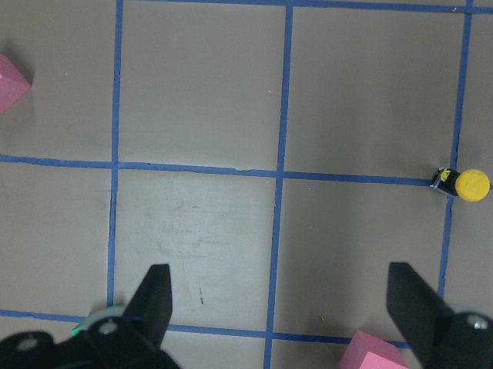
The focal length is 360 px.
Q: Do we move right or left to line up with the yellow cap at [473, 182]?
A: right
Q: If the end effector travels 20 cm straight along where it's pointed, does it stop short of the yellow cap at [473, 182]? (yes/no)
A: yes
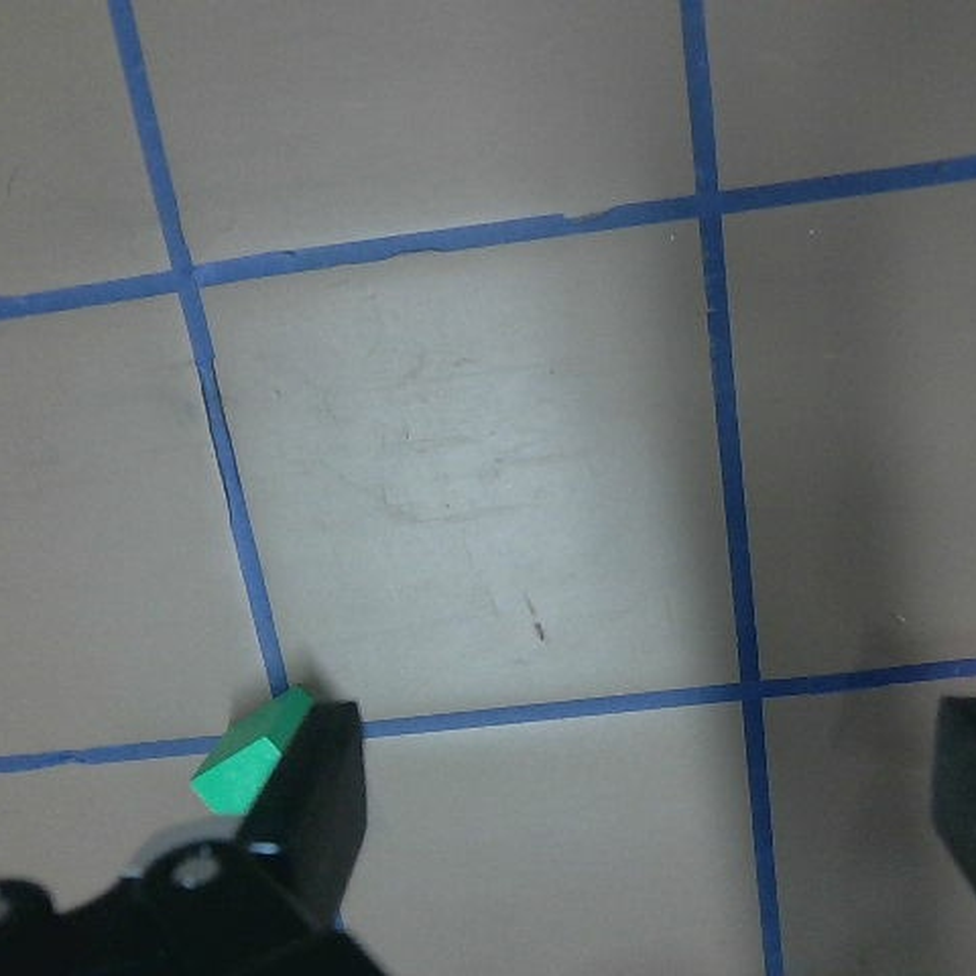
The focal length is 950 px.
Q: Do we move right or left to line up with the green cube at [240, 763]?
A: left
Q: If the end effector travels 50 cm straight along where it's pointed, does it stop short of the green cube at [240, 763]? (yes/no)
A: no
